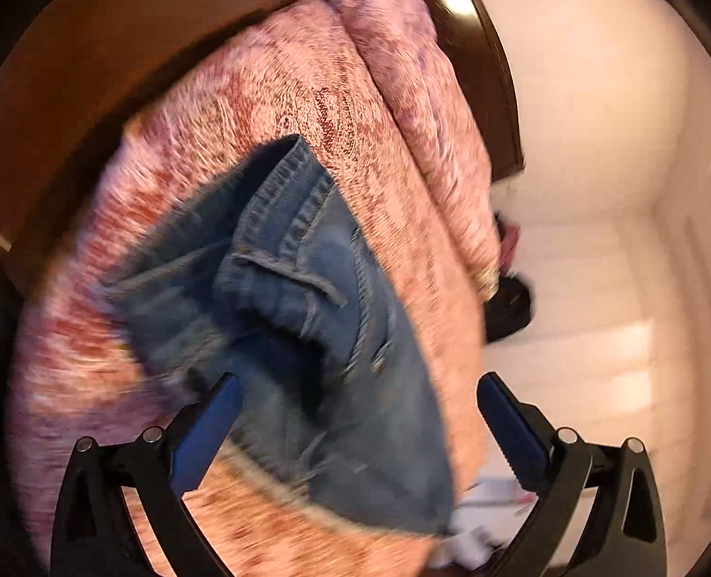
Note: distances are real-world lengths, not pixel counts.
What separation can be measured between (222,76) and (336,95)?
0.628 ft

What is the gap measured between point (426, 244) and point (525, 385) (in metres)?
2.176

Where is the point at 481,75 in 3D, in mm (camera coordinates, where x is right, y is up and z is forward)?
(751, 1299, 1236)

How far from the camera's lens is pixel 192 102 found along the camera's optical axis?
128 millimetres

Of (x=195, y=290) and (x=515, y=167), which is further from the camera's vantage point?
(x=515, y=167)

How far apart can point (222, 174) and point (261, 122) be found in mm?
67

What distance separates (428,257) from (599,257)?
275.2 centimetres

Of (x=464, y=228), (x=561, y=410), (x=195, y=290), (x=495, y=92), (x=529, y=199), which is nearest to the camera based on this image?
(x=195, y=290)

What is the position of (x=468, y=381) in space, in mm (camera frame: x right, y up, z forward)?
(352, -288, 808)

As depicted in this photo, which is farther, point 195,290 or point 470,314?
point 470,314

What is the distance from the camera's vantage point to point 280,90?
0.204 m

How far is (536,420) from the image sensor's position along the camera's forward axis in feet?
0.208

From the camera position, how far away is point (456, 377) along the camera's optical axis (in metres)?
0.656

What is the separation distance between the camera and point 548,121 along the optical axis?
1474 millimetres

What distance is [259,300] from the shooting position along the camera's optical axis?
0.142 m

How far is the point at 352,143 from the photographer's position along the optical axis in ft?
1.071

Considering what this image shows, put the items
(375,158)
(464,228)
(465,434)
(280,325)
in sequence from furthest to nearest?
(464,228) → (465,434) → (375,158) → (280,325)

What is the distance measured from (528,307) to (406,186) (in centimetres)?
211.3

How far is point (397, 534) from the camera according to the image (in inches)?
10.10

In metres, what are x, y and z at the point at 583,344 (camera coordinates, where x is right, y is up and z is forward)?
(2.012, -0.472, 1.877)

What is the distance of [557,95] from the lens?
1249 mm

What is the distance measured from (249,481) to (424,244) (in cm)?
52.3

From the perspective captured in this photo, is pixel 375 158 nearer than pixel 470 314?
Yes
